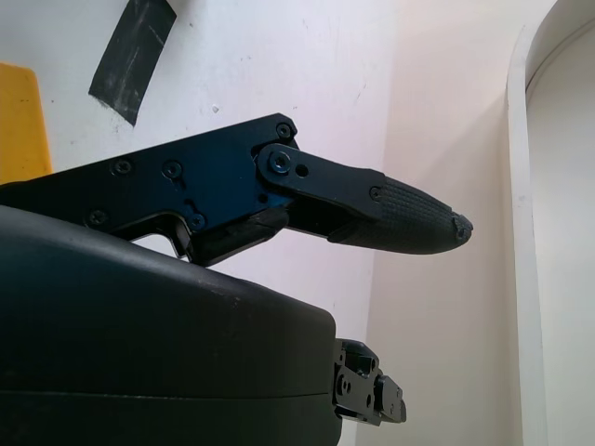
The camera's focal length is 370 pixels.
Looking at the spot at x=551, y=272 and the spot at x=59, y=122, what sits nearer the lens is the spot at x=59, y=122.
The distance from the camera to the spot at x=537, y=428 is 14.9 inches.
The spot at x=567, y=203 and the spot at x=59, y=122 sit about 26.1 inches from each other.
